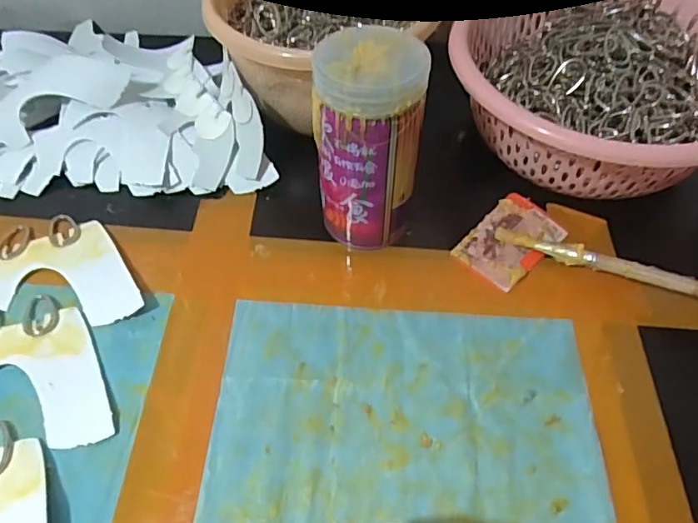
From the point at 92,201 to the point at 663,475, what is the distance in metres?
0.423

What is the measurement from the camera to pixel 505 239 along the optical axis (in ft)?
1.266

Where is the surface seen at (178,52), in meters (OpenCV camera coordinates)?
(-0.154, -0.189, 0.490)

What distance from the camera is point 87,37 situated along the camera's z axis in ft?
1.772

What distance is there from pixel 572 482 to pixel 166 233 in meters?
0.312

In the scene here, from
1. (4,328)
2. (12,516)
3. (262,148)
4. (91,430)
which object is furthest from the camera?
(262,148)

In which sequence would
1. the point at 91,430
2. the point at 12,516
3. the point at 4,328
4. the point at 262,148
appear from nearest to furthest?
the point at 12,516, the point at 91,430, the point at 4,328, the point at 262,148

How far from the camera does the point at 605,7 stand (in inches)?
17.59

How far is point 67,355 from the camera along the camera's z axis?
0.338 meters

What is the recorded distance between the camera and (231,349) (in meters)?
0.346

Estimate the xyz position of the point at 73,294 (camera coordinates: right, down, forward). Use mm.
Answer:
(-186, 22, 365)

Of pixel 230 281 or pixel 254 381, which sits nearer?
pixel 254 381

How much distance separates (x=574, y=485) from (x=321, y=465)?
13.9 cm

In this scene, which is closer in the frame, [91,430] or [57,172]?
[91,430]

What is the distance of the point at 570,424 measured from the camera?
315mm

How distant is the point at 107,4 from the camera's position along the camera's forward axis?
1.763 ft

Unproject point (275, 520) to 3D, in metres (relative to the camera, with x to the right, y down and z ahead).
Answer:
(-0.039, 0.138, 0.288)

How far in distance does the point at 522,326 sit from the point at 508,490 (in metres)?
0.104

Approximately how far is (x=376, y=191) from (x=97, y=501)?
236 mm

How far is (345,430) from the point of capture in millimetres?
317

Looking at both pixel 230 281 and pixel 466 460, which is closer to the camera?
pixel 466 460

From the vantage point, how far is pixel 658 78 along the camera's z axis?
0.414m

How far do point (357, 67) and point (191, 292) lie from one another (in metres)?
0.185
